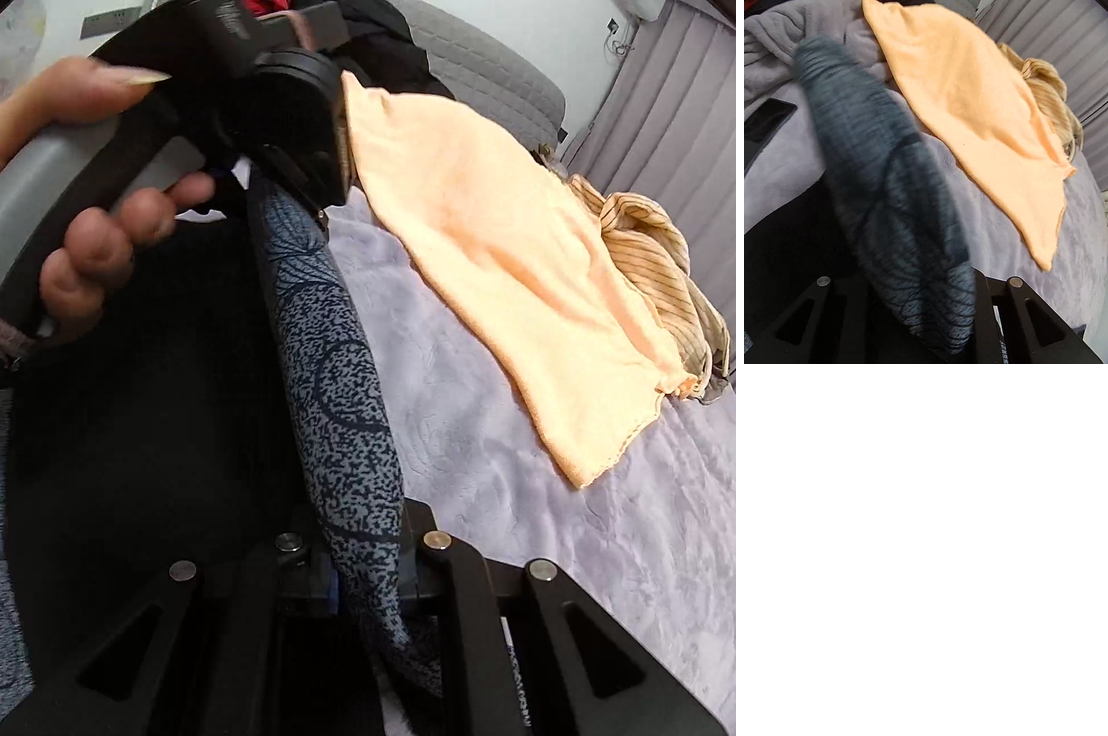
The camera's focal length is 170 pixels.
Operator: Tell me whether the bed located at x=1017, y=252 is closer to the camera than the orange towel located at x=974, y=112.
A: Yes B: No
Robot: A
Operator: Depth reading at point x=1023, y=203?
A: 1065 mm B: 248 mm C: 514 mm
Robot: B
Operator: Along the viewing direction, how far away is point x=1048, y=234?
A: 164 mm B: 242 mm C: 111 mm
Robot: B
Operator: What's the camera's distance to point x=1019, y=263?
A: 52 mm B: 199 mm C: 102 mm
Robot: B
